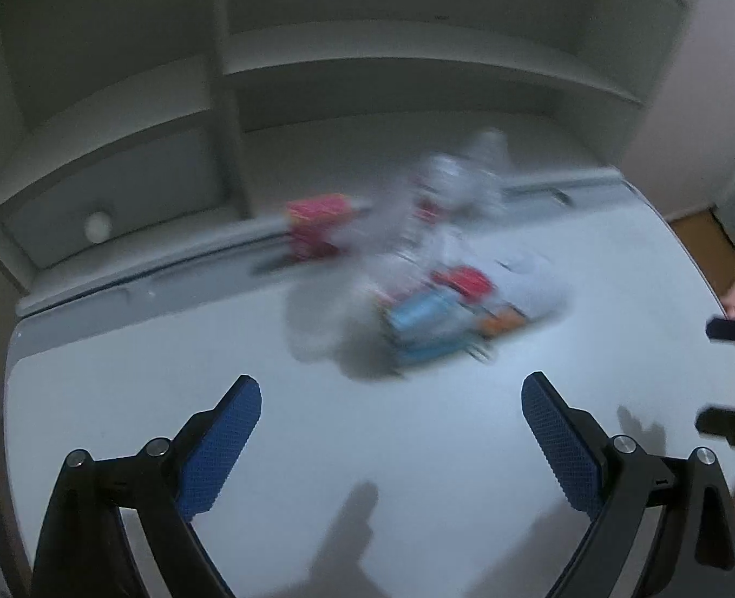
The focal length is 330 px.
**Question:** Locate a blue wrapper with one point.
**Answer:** (422,318)

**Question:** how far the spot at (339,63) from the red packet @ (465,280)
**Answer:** About 16.2cm

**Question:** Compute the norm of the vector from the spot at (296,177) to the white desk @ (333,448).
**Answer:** About 22.9cm

